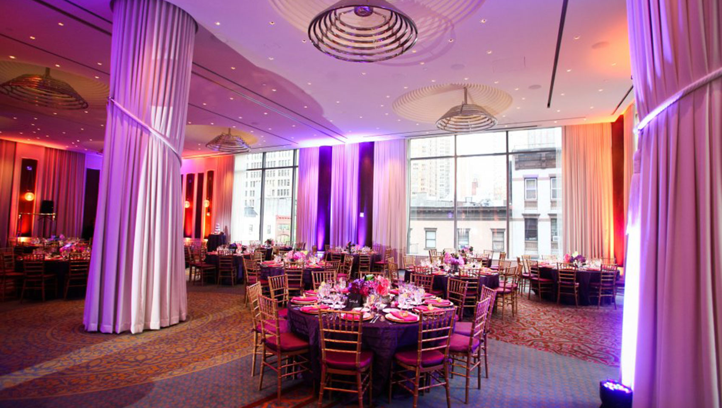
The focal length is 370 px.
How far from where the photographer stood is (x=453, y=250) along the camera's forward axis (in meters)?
12.8

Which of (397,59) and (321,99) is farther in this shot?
(321,99)

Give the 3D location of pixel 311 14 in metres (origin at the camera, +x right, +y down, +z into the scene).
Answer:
(-0.82, -3.16, 6.12)

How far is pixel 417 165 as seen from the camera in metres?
14.2

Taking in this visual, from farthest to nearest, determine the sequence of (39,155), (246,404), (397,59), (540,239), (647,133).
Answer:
1. (39,155)
2. (540,239)
3. (397,59)
4. (246,404)
5. (647,133)

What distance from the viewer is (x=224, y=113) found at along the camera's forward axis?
11281 millimetres

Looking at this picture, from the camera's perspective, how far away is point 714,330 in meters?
2.08

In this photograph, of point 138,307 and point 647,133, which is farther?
point 138,307

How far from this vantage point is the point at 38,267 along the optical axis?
747cm

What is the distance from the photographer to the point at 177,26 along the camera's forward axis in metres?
5.84

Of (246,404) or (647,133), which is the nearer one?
(647,133)

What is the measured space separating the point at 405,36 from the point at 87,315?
21.7 ft

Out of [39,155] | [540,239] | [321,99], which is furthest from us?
[39,155]

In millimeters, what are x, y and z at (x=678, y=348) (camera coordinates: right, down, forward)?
(1891, 863, 2184)

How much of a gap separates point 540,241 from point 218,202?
1472 cm

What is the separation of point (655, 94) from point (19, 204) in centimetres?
2074

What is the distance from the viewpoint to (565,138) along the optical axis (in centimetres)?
1157

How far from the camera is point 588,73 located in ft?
25.1

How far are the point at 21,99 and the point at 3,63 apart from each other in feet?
3.15

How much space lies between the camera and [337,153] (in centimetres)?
1552

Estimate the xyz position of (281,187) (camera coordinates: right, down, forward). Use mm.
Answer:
(-3824, -810, 17672)

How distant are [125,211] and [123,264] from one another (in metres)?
0.78

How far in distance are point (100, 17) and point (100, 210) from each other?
3251 mm
